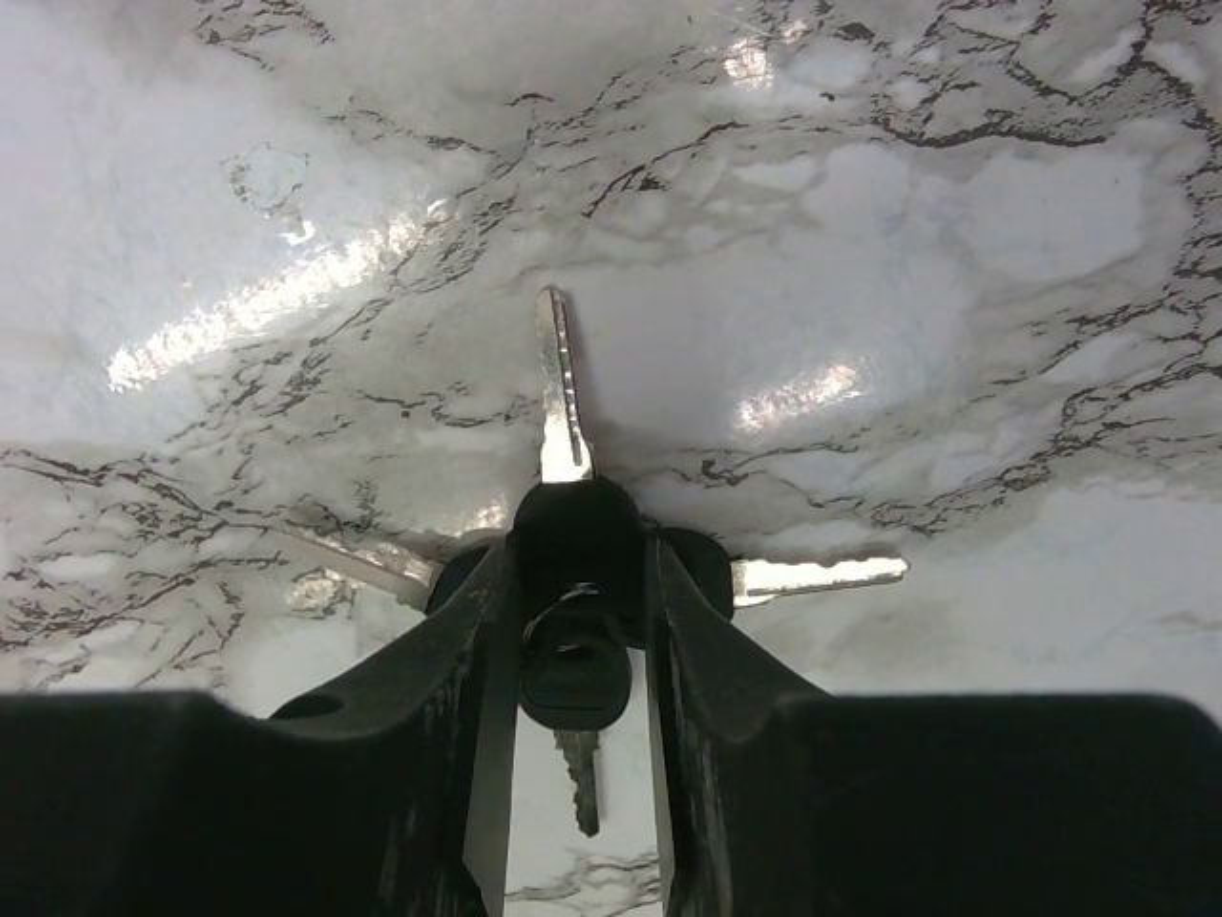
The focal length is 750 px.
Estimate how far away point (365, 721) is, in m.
0.067
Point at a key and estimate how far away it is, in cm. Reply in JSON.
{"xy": [566, 459], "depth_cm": 15.0}
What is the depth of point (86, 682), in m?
0.178
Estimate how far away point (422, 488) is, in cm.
15.5
